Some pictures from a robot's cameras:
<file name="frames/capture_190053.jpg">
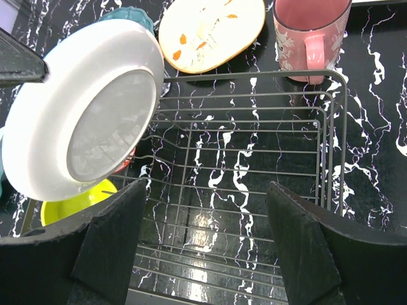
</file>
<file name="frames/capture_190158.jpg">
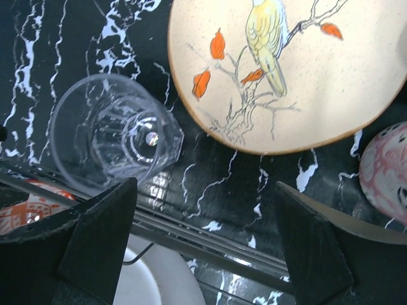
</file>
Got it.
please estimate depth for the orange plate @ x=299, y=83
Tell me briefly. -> That's 222 mm.
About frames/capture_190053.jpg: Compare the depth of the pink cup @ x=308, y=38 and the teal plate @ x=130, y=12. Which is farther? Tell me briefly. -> The teal plate is the more distant one.
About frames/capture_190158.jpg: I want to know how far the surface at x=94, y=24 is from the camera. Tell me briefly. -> It's roughly 265 mm from the lens.
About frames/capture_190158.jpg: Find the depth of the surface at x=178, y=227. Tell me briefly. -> Its depth is about 254 mm.
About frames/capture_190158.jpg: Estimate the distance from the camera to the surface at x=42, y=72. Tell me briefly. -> The surface at x=42, y=72 sits about 277 mm away.
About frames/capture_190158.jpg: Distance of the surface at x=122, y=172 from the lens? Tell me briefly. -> It's roughly 254 mm from the lens.
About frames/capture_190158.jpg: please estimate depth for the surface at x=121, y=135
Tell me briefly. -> 261 mm or so.
